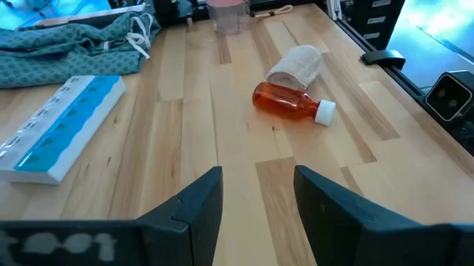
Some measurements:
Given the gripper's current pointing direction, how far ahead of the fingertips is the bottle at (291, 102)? 21.3 cm
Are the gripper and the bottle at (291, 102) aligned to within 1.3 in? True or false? false
